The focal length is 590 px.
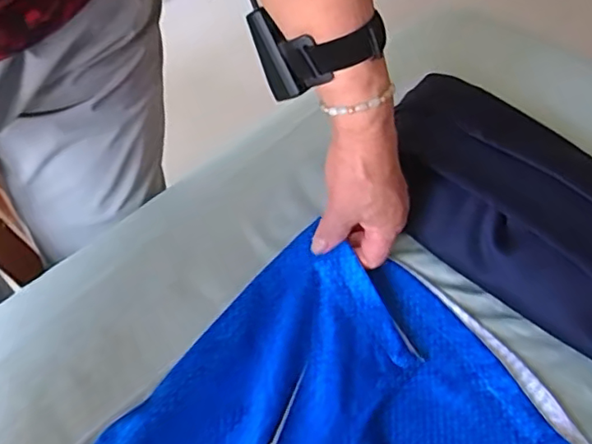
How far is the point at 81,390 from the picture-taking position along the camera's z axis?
444 millimetres

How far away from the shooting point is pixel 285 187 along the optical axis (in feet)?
1.817

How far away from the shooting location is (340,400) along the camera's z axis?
426 millimetres

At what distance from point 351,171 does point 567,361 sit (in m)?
0.230

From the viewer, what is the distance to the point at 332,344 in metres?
0.452

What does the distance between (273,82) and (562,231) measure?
251 millimetres

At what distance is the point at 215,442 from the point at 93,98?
0.263 m

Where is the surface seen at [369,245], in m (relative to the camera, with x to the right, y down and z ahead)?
(0.060, 0.018, 0.467)

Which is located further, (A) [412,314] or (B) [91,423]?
(A) [412,314]

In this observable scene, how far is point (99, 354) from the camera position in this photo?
45.7 centimetres

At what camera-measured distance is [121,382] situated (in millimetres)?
445

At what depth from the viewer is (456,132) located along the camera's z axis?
49.6cm

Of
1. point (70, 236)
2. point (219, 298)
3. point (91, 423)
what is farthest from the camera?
point (70, 236)

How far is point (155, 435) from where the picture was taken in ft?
1.334

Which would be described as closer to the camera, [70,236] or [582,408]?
[582,408]

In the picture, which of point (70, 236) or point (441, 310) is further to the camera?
point (70, 236)

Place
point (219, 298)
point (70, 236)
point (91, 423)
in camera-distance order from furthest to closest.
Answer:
point (70, 236)
point (219, 298)
point (91, 423)

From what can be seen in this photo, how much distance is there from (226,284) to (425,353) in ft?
0.551

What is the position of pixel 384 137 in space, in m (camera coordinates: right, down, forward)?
(0.064, -0.061, 0.413)

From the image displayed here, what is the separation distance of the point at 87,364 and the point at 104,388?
0.024 m

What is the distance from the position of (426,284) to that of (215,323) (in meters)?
0.178

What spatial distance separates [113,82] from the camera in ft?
1.467

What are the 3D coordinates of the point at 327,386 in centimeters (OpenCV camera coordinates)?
(2.4, 11.8, 43.3)
